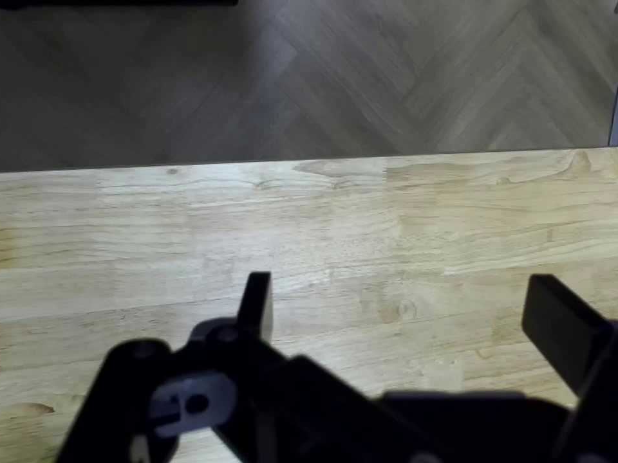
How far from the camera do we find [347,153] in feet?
3.96

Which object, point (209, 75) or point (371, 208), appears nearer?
point (371, 208)

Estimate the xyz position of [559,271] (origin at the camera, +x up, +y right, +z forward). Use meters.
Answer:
(-0.049, 0.312, 0.585)

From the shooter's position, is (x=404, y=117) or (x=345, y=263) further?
(x=404, y=117)

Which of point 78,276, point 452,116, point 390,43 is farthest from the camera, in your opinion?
point 452,116

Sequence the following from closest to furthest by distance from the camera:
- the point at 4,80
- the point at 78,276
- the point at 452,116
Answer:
the point at 78,276 → the point at 4,80 → the point at 452,116

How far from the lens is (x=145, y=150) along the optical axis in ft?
3.59

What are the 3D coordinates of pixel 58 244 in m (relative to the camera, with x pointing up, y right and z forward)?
(-0.012, -0.233, 0.443)

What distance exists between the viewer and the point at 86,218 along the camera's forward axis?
17.45 inches

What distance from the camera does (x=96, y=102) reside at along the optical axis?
105.0 centimetres

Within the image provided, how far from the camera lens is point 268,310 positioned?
144 millimetres

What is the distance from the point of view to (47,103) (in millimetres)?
1030

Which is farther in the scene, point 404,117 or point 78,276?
point 404,117

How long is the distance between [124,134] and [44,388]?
732mm

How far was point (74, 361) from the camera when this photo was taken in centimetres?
46.9

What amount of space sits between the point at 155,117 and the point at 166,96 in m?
0.05

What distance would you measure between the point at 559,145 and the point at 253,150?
930mm

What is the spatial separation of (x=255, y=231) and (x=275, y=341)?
127 millimetres

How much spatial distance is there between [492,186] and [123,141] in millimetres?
845

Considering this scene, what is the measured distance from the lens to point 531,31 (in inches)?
49.80

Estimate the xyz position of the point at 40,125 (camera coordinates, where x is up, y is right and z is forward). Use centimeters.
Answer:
(23.2, -58.5, 103.5)

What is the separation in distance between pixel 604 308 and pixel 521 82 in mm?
864

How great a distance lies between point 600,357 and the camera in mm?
99
